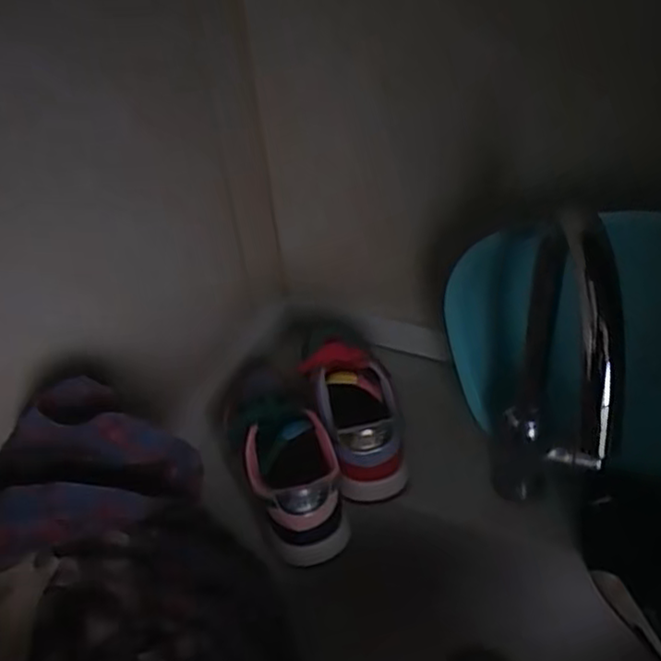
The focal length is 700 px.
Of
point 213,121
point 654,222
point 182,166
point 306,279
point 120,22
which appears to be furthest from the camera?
point 306,279

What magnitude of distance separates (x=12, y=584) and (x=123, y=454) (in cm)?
12.1

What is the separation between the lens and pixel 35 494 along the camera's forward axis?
0.482m

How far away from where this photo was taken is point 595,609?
704 millimetres

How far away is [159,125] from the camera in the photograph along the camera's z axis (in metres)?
0.674

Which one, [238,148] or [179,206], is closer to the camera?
[238,148]

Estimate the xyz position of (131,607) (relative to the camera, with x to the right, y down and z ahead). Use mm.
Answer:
(-140, 195, 495)

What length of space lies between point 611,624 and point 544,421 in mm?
240

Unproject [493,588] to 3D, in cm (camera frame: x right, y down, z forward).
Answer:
(16.5, 26.1, 71.3)

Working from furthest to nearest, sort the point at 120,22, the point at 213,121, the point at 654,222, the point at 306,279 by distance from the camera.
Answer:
1. the point at 306,279
2. the point at 213,121
3. the point at 654,222
4. the point at 120,22

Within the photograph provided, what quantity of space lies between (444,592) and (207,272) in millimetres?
478

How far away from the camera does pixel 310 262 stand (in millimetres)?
865

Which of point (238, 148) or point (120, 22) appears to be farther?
point (238, 148)

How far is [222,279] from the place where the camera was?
91.0cm

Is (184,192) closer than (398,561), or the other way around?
(398,561)

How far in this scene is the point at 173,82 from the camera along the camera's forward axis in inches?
23.22

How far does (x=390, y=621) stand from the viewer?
72.3cm

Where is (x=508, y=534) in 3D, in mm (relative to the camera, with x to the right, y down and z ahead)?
(173, 200, 688)

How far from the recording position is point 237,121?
0.652 m

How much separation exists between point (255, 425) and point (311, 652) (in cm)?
26.1

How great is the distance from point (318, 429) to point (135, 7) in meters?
0.382

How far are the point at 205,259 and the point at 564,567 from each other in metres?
0.543

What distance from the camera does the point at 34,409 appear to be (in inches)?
19.74
